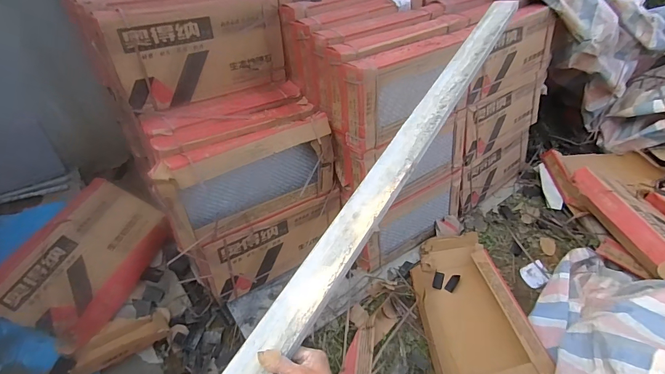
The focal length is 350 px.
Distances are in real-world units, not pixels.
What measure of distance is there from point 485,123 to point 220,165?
121.5 centimetres

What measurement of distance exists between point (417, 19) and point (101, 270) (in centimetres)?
157.1

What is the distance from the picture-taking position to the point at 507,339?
4.190 ft

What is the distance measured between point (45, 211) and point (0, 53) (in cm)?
63.8

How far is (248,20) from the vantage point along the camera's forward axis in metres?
1.243

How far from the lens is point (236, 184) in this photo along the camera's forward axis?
122.4 cm

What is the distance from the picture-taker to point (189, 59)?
47.01 inches

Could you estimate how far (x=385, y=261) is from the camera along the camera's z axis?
5.272 feet

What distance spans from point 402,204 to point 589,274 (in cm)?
94.3

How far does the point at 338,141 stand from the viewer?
4.452 ft

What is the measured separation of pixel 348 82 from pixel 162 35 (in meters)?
0.611

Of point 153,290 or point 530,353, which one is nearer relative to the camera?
point 530,353

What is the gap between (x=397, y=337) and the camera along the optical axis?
1.417 metres

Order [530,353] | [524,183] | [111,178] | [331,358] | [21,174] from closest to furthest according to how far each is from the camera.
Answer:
1. [530,353]
2. [331,358]
3. [21,174]
4. [111,178]
5. [524,183]

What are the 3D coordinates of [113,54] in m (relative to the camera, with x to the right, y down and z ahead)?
(-0.660, -0.400, 1.053)

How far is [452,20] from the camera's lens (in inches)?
54.28

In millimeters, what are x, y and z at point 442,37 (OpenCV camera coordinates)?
(415, -566, 1320)

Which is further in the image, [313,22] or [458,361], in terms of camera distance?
[458,361]

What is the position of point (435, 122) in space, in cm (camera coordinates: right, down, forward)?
(23.0, -14.3, 77.8)

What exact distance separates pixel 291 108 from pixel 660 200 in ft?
5.868

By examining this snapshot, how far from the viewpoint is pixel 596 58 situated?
5.656ft

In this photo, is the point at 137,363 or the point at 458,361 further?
the point at 458,361

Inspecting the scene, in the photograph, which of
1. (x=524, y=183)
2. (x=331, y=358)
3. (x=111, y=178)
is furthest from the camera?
(x=524, y=183)
